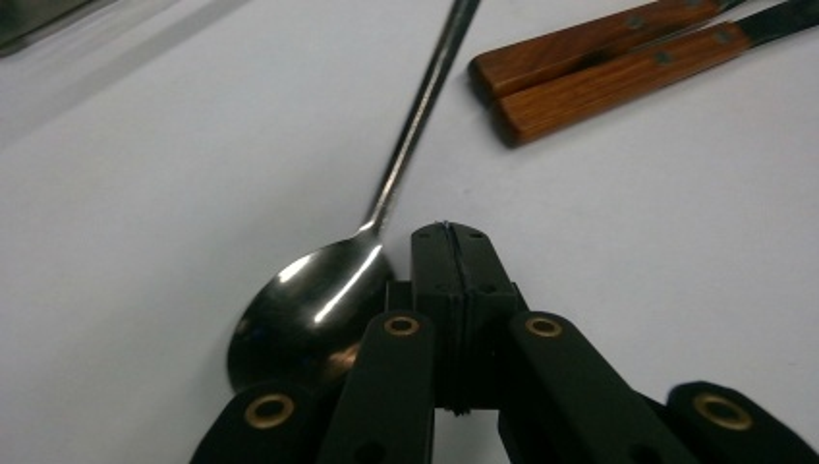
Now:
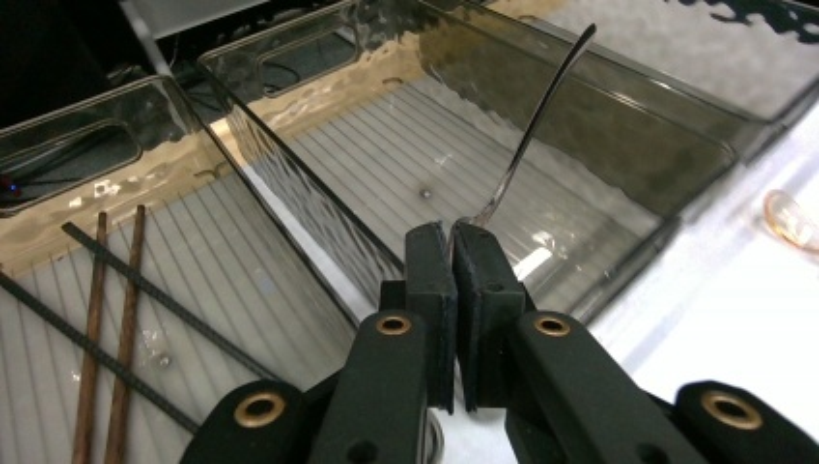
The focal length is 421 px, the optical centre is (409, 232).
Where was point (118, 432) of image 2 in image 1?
out of view
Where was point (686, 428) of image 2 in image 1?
on the gripper
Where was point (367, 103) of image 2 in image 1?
out of view
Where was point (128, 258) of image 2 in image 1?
out of view
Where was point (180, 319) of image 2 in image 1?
out of view
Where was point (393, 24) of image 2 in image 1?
out of view
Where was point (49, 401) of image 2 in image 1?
out of view
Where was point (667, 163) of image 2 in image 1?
out of view
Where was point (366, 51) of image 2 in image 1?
out of view
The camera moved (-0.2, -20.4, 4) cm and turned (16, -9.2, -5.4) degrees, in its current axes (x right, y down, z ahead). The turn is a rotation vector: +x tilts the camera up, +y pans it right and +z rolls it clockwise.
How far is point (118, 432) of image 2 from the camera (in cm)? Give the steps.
Match in image 1: out of view, so can't triangulate
Depth ≈ 19.1 cm
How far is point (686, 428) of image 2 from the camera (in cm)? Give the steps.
Match in image 1: it moves with the camera, so can't triangulate
Depth ≈ 5.4 cm
